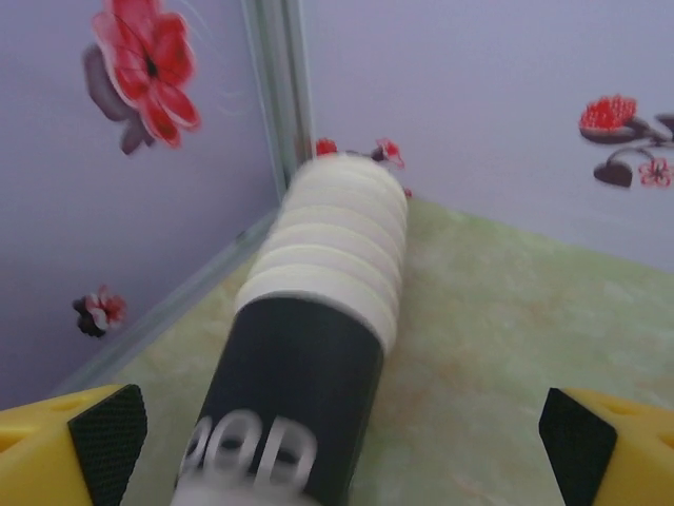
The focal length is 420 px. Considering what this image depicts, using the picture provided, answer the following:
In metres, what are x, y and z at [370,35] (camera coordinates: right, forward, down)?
(0.026, 0.328, -0.173)

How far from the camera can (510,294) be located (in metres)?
0.294

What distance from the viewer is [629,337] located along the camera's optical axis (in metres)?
0.260

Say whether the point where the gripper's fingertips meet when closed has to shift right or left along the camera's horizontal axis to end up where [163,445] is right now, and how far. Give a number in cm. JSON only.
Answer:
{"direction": "left", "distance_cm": 9.8}

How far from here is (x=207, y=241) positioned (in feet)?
1.298

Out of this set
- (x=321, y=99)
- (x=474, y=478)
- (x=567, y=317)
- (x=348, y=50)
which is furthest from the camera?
(x=321, y=99)

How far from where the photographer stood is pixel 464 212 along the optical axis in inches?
14.58

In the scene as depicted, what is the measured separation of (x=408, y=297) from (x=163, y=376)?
0.172 metres

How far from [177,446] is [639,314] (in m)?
0.301

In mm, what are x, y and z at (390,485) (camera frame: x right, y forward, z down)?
(27, 206, 117)

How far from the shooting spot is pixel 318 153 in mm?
433

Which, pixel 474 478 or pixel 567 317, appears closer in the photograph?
pixel 474 478

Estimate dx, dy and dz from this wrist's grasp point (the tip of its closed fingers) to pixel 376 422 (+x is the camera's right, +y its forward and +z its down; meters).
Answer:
(0.021, 0.136, 0.065)

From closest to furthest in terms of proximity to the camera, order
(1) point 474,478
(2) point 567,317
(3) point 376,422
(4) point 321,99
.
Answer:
(1) point 474,478, (3) point 376,422, (2) point 567,317, (4) point 321,99

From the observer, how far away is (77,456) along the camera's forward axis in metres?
0.071

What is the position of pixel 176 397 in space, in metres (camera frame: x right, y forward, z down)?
(-0.098, 0.251, 0.088)

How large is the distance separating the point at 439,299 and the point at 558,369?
0.280 feet

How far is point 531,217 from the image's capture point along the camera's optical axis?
338 millimetres

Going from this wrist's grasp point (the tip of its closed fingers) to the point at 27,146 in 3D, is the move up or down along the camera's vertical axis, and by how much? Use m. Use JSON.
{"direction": "up", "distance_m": 0.094}

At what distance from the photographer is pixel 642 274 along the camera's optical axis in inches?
11.78

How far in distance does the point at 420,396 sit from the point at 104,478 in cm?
19.1

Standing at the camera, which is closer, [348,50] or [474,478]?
[474,478]

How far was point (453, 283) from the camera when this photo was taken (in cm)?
30.7

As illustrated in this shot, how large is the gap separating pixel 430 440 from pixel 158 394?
0.537 feet

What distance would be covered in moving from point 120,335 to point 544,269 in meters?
0.344

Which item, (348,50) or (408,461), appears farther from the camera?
(348,50)

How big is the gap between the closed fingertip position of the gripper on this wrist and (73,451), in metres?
0.053
